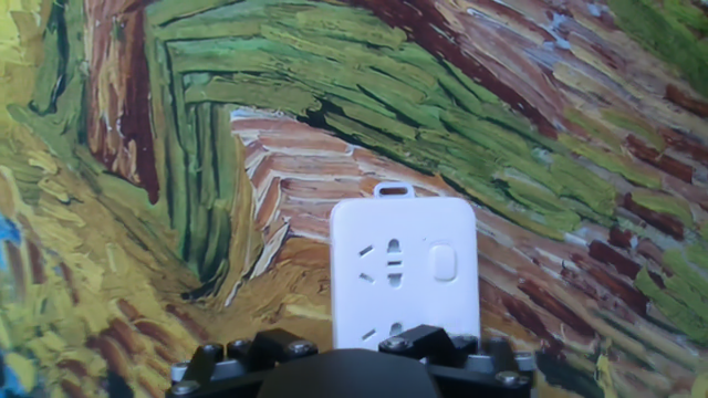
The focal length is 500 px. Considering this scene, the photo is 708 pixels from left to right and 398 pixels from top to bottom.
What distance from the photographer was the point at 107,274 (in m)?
0.252

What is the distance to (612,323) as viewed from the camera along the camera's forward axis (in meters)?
0.290

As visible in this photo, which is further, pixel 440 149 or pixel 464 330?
pixel 440 149

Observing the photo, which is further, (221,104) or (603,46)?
(603,46)

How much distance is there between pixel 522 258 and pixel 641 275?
7.4 centimetres

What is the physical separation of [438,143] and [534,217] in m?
0.069

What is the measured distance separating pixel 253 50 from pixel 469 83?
118mm

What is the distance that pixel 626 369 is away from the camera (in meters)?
0.292

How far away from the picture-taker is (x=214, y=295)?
25.9 centimetres

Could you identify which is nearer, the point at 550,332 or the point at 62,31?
the point at 62,31

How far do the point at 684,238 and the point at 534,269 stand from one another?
0.310ft

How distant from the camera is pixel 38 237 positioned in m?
0.247

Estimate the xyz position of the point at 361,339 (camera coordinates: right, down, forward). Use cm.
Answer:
(0.2, 7.0, 24.1)

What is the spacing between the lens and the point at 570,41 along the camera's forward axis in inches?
11.18

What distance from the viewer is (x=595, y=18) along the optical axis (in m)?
0.286

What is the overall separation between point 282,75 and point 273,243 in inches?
3.48

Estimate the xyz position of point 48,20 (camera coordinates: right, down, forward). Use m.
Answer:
(-0.152, -0.086, 0.247)

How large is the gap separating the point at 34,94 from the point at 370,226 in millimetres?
177

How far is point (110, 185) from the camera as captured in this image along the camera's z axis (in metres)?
0.251

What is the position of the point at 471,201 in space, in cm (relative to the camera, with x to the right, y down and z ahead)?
(6.3, 0.4, 27.7)

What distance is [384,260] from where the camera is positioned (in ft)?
0.796
